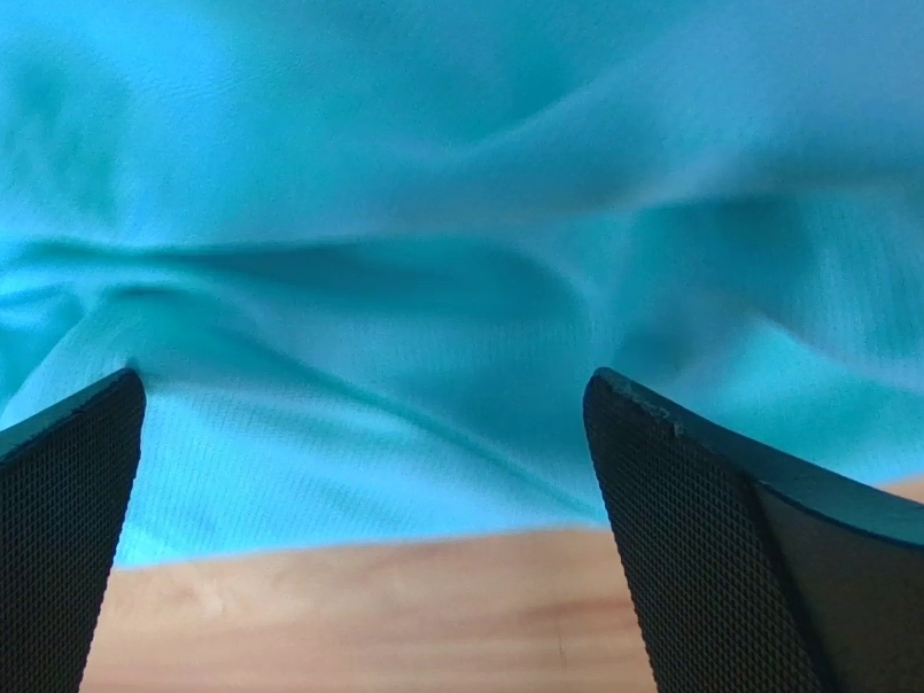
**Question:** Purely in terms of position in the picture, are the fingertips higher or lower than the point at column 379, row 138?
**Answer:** lower

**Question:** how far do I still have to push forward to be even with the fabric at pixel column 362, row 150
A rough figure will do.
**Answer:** 4 centimeters

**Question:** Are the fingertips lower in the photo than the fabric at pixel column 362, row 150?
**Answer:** yes

